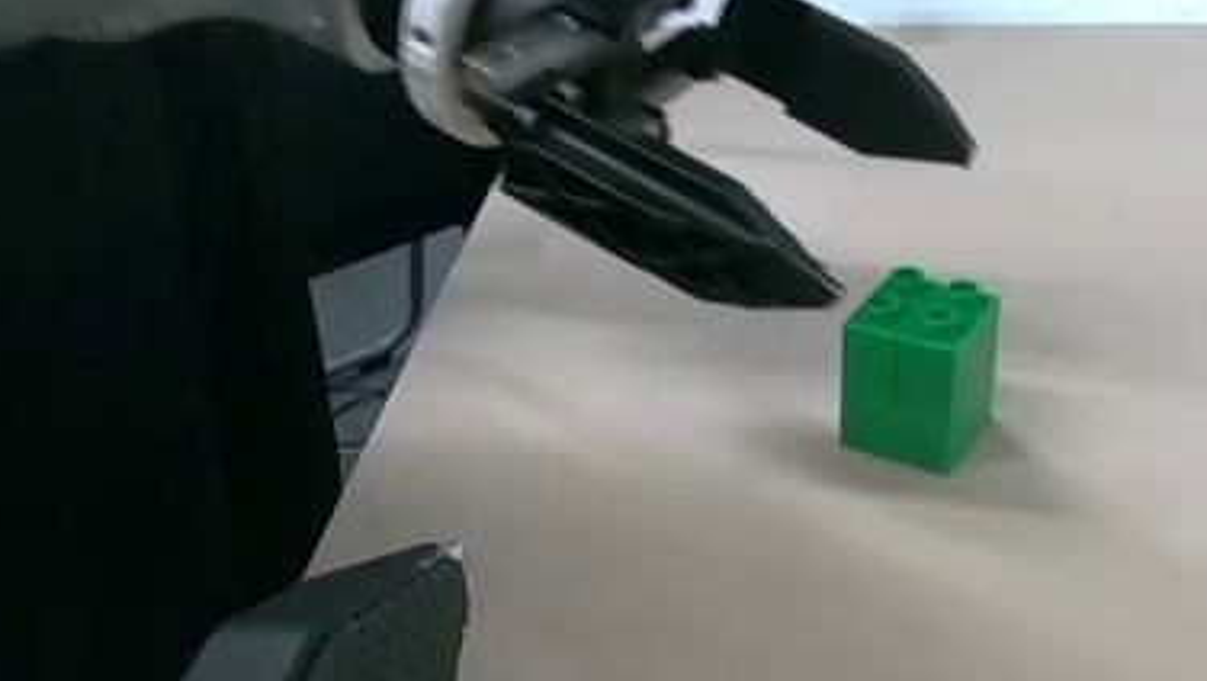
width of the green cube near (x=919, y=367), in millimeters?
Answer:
approx. 39 millimetres
